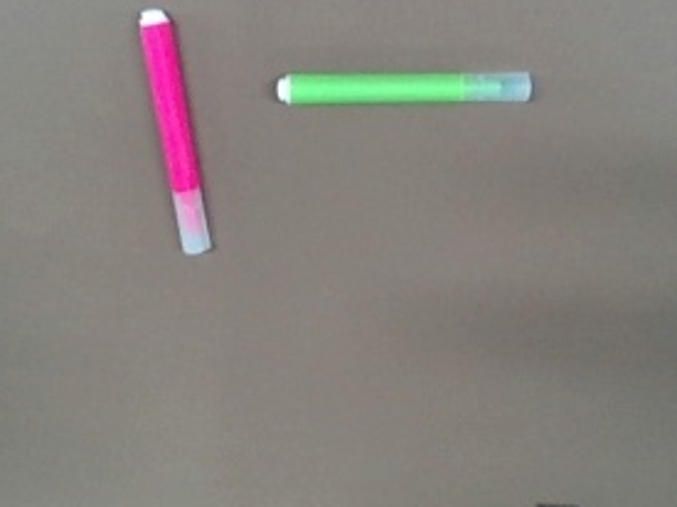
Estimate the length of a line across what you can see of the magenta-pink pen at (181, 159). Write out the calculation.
Physical size ≈ 13.3 cm
Edge pixels: (152, 11), (200, 252)
Apparent size = sqrt((200 - 152)^2 + (252 - 11)^2) = 246 px
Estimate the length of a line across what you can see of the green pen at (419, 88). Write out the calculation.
Physical size ≈ 13.5 cm
Edge pixels: (276, 90), (530, 87)
Apparent size = sqrt((530 - 276)^2 + (90 - 87)^2) = 254 px
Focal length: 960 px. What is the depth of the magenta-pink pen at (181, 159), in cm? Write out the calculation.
Depth = focal length * physical size / apparent size = 960 * 13.3 / 246 = 51.9 cm
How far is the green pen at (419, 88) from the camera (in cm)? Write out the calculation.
Depth = focal length * physical size / apparent size = 960 * 13.5 / 254 = 51.0 cm
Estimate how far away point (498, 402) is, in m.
0.554
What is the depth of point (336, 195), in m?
0.526
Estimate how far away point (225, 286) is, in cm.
54.0
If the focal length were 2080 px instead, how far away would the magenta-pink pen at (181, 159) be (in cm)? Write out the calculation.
Depth = focal length * physical size / apparent size = 2080 * 13.3 / 246 = 112.5 cm
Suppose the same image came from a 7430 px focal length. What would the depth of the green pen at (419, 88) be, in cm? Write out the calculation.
Depth = focal length * physical size / apparent size = 7430 * 13.5 / 254 = 394.9 cm
